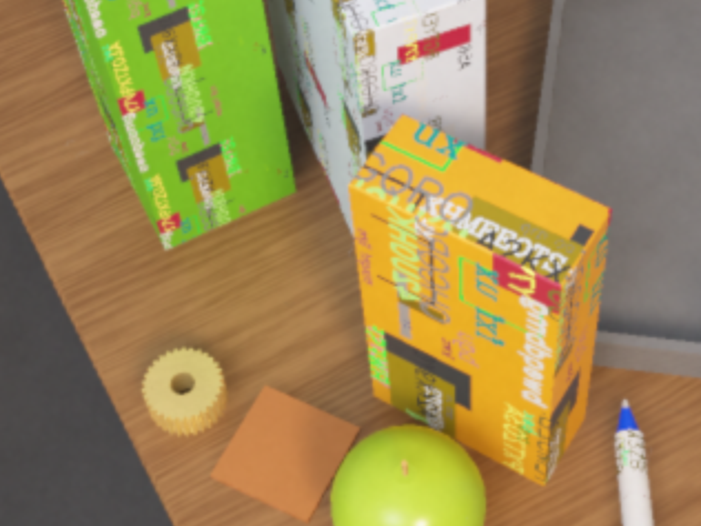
range to point (511, 405)	0.64 meters
point (466, 287) to point (533, 376) dist	0.05 meters
camera range to point (480, 87)	0.64 meters
more distant: point (659, 216) or point (533, 376)	point (659, 216)
point (138, 373) camera depth	0.74 meters
camera-to-point (167, 185) distance	0.73 meters
point (466, 287) camera range	0.58 meters
